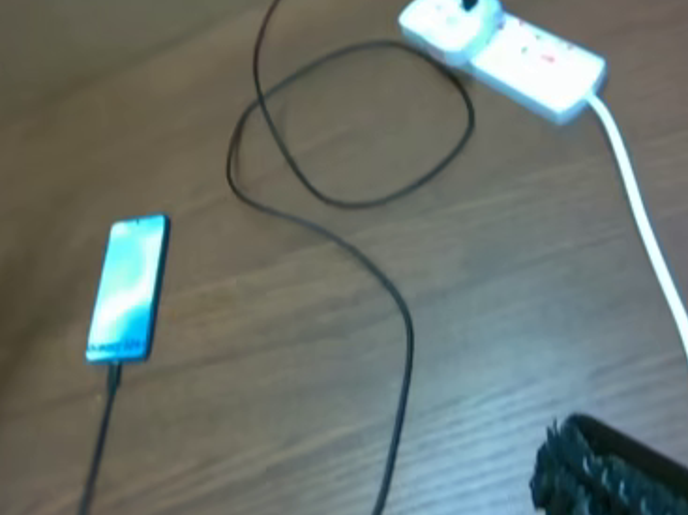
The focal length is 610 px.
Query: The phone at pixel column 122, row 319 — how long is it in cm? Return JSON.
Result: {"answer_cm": 15.8}
